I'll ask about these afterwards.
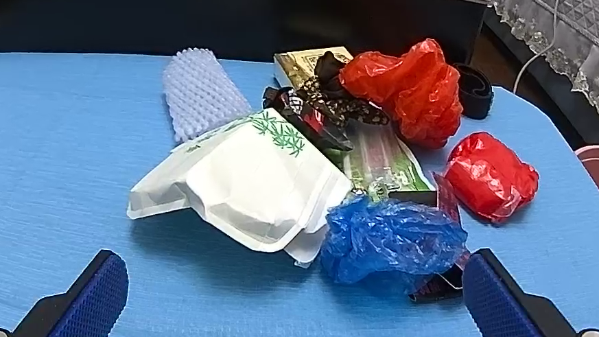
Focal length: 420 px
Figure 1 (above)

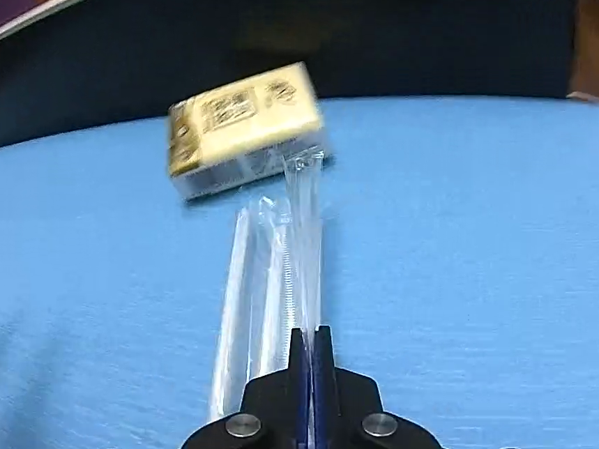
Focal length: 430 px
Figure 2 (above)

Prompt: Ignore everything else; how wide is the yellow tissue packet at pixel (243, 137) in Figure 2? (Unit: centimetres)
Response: 7.3

